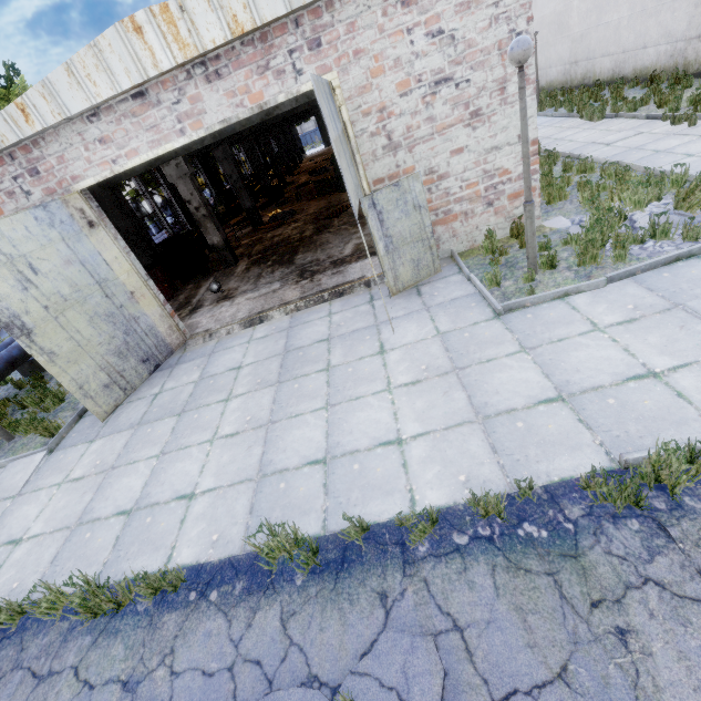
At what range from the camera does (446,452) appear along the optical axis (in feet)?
13.5

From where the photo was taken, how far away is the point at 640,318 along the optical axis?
4771 millimetres

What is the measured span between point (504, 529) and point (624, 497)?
1.03 metres

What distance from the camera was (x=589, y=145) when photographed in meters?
11.4

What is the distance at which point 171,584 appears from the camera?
12.5 feet

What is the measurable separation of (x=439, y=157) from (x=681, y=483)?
667 cm

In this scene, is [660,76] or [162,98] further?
[660,76]

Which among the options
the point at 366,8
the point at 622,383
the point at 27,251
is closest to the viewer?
the point at 622,383

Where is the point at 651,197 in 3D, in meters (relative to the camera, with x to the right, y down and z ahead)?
(5.51, -2.79, 6.48)

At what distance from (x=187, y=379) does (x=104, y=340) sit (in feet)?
5.99

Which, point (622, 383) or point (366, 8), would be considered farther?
point (366, 8)

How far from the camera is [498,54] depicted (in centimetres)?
632

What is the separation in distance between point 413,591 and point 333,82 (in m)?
7.78

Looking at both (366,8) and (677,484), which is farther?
(366,8)

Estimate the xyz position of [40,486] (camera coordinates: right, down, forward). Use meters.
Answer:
(-5.58, 2.45, 6.38)

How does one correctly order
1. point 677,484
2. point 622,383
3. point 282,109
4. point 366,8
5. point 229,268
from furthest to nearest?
point 229,268, point 282,109, point 366,8, point 622,383, point 677,484

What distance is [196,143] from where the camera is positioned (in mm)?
11625

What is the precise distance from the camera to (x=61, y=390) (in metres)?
9.80

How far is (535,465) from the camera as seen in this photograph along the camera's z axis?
3.65 meters

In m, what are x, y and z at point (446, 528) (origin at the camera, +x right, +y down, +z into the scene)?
(0.94, 1.74, 3.44)

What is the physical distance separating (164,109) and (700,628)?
957 centimetres

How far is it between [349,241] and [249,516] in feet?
29.8

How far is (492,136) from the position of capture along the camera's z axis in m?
7.02
